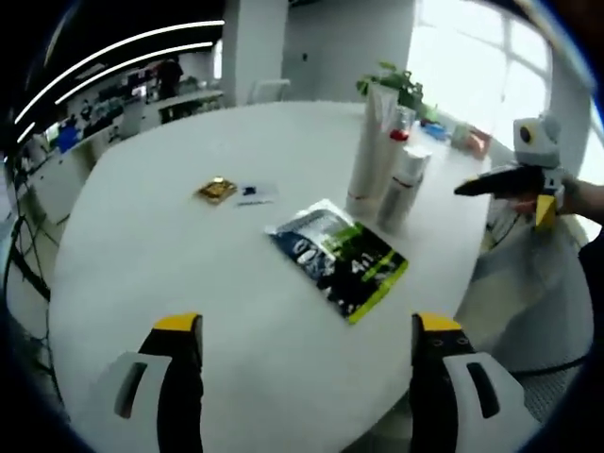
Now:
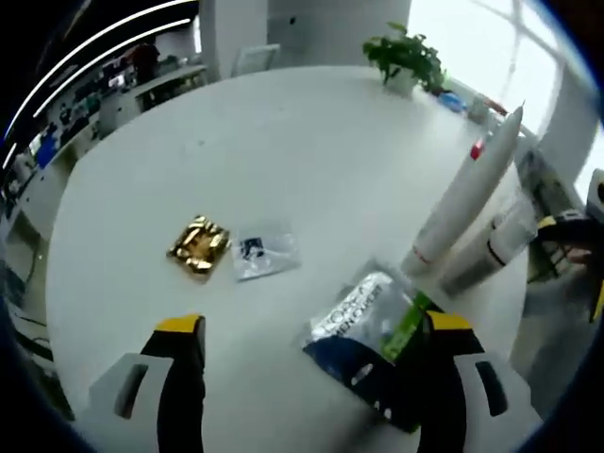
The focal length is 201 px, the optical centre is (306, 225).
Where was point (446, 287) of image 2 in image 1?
[379, 222]
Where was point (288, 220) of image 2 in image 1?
[274, 181]
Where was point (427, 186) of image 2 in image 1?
hidden
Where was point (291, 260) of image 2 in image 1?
[271, 198]
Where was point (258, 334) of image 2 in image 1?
[242, 228]
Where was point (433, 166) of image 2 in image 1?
hidden
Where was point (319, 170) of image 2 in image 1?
[300, 161]
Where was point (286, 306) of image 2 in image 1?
[264, 216]
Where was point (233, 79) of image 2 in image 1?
[247, 106]
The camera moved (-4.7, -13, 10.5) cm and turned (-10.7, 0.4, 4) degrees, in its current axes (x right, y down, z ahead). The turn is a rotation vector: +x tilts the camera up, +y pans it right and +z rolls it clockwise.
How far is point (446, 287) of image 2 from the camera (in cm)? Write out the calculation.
Match in image 1: (379, 222)
Lens distortion: too large to triangulate
Depth by eye ≈ 16.7 cm
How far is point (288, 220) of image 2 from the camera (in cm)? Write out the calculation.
Match in image 1: (274, 181)
Lens distortion: small
Without the rotation = (274, 181) rotated by (10.7, -0.4, -4) degrees = (266, 142)
Disparity in y = 142 − 220 = -78 px
Pixels from centre = 142 − 225 = -83 px
Depth = (focal length × move down − pixels from centre × move ahead) / disparity = (201 × (-13) − (-83) × 10.5) / (-78) = (-2613 − (-871.5)) / (-78) = -1741.5 / (-78) = 22.3 cm
